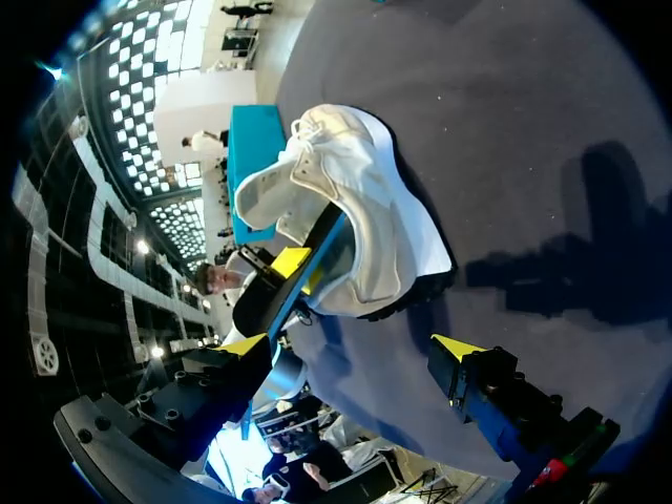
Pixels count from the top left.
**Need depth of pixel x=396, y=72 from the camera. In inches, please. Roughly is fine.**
Estimated at 7 inches.

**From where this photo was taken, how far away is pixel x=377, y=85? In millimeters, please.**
208 millimeters or so.

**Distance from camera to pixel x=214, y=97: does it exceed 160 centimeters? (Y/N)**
Y

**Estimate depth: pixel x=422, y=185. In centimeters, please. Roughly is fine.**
Its depth is about 20 centimeters.

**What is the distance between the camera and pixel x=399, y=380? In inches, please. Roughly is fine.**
Estimated at 11 inches.

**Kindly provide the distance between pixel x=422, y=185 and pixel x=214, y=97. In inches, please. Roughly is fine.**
approx 224 inches

